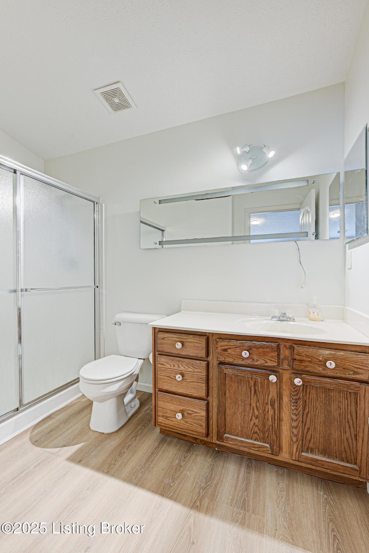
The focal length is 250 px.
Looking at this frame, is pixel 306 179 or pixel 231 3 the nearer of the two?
pixel 231 3

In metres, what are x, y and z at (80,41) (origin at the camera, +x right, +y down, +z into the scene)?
(-0.64, -1.45, 1.57)

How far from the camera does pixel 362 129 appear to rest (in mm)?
1399

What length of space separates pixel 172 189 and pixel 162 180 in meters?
0.13

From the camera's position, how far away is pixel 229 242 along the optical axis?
203cm

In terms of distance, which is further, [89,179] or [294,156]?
[89,179]

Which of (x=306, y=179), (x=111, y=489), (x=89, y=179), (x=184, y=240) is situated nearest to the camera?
(x=111, y=489)

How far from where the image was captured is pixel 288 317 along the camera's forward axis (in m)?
1.77

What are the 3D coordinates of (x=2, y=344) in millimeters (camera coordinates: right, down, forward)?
(-1265, 472, 1760)

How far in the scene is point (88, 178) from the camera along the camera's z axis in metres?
2.62

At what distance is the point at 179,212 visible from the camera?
219cm

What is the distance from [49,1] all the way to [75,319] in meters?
2.15

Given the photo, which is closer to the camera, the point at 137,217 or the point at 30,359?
the point at 30,359

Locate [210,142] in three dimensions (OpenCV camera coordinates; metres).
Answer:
(0.22, -1.12, 2.12)

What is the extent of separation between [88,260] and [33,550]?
196cm

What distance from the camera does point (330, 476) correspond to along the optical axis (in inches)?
52.4

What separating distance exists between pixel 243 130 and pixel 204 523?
97.4 inches

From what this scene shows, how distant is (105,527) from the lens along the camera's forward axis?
44.6 inches

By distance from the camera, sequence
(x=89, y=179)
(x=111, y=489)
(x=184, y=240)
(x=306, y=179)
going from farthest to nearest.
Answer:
(x=89, y=179)
(x=184, y=240)
(x=306, y=179)
(x=111, y=489)

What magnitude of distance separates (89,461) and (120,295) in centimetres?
134

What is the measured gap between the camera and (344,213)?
5.67ft

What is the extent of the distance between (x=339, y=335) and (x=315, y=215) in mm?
866

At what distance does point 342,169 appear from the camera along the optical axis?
5.79 ft
